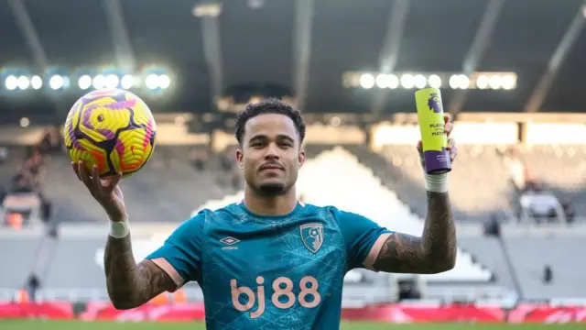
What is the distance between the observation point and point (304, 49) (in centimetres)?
2934

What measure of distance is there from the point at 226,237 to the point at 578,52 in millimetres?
28551

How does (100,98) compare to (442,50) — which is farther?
(442,50)

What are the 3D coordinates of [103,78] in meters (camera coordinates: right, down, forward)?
(-7.29, -3.32, 30.28)

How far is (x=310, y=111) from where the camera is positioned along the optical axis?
33000 mm

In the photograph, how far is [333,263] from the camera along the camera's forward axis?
3.64 meters

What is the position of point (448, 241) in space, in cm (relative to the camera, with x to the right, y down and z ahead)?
(70, 35, 357)

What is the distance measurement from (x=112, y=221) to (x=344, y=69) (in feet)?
89.9

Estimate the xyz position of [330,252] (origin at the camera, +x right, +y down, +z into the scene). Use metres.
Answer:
(0.18, 0.40, 3.65)

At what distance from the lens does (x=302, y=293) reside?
11.5 ft

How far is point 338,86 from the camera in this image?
103 ft

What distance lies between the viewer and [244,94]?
31156 mm

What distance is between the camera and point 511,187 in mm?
30141

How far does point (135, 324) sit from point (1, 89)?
16585 millimetres

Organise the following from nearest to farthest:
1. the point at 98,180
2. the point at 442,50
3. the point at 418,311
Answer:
the point at 98,180 < the point at 418,311 < the point at 442,50

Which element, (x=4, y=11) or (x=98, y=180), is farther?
(x=4, y=11)

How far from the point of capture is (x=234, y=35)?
94.2ft

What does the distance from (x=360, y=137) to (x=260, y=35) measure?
268 inches

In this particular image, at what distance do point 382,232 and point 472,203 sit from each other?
86.2 feet

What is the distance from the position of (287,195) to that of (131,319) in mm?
15948

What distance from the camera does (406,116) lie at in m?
33.0

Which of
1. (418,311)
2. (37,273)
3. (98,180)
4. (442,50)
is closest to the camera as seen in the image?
(98,180)
